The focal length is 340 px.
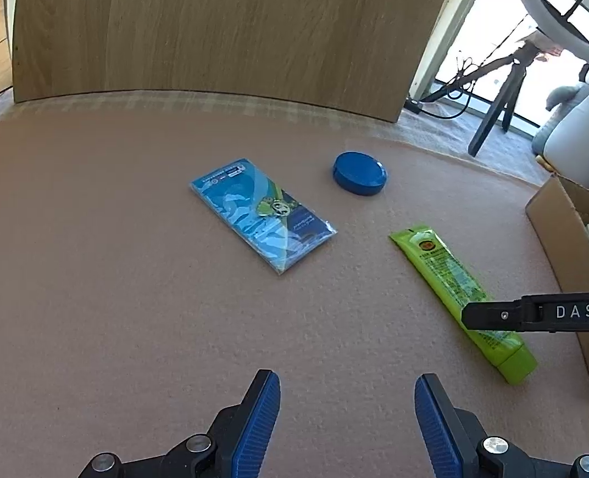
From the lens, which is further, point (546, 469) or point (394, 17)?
point (394, 17)

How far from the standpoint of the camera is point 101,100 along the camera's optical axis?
344mm

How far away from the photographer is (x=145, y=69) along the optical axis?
34.7cm

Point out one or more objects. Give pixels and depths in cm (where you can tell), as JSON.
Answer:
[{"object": "tube", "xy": [459, 291], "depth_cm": 23.1}, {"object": "wooden board", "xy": [214, 9]}, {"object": "tripod", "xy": [511, 87], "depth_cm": 36.0}]

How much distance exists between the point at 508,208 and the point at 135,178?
38.9 centimetres

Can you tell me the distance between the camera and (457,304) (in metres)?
0.224

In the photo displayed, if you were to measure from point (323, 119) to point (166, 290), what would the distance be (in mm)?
264

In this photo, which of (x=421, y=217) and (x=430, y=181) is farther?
(x=430, y=181)

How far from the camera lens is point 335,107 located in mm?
392

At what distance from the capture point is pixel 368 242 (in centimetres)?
25.9

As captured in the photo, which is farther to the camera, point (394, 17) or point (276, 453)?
point (394, 17)

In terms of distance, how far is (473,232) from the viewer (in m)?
0.293

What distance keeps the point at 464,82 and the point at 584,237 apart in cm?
29.6

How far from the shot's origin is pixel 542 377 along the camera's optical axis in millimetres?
201

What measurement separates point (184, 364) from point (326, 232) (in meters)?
0.135

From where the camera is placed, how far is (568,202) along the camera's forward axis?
27.0cm

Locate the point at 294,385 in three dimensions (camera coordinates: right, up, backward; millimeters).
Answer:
(-2, -82, -179)

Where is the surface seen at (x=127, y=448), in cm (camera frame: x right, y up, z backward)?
(-9.4, -10.5, -13.9)
